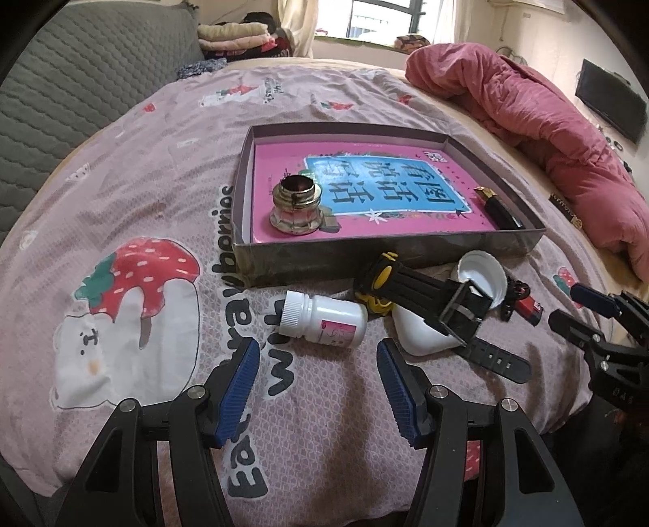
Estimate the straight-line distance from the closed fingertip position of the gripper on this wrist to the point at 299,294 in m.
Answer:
0.029

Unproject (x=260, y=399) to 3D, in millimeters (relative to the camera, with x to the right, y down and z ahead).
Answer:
(-33, 66, 123)

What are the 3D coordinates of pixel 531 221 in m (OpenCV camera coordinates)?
(0.242, -0.065, 0.205)

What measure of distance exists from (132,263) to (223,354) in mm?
107

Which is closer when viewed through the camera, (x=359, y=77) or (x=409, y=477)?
(x=409, y=477)

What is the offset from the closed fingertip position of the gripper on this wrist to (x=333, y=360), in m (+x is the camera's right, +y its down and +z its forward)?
(0.008, 0.014, 0.011)

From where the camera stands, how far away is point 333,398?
12.8 cm

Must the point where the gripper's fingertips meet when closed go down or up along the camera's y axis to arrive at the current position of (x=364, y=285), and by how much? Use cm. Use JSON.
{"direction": "up", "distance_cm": 3.0}

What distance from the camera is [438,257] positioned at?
0.588 feet

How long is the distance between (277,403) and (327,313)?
57 mm

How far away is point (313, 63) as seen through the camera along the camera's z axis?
3.204ft

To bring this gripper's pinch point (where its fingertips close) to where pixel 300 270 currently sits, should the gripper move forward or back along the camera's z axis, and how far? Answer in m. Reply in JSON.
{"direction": "forward", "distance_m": 0.032}

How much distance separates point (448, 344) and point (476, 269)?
0.272 feet

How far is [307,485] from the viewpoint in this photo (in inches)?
3.97

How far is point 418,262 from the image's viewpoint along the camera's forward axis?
180 mm

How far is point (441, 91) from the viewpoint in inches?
28.08

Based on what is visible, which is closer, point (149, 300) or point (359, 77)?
point (149, 300)

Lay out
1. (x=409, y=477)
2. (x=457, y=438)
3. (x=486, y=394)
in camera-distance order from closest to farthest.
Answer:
(x=457, y=438) → (x=409, y=477) → (x=486, y=394)

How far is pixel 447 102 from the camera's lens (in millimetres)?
713

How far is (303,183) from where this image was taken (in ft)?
0.578

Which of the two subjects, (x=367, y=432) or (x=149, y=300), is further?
(x=149, y=300)

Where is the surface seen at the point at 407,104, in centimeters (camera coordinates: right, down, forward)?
(23.0, -45.7, 51.4)

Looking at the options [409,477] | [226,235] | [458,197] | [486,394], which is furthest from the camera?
[458,197]

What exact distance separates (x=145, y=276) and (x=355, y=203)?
0.186 metres

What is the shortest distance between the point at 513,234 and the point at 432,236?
0.332 ft

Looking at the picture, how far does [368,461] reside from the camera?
11.0 centimetres

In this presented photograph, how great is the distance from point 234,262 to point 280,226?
0.147 feet
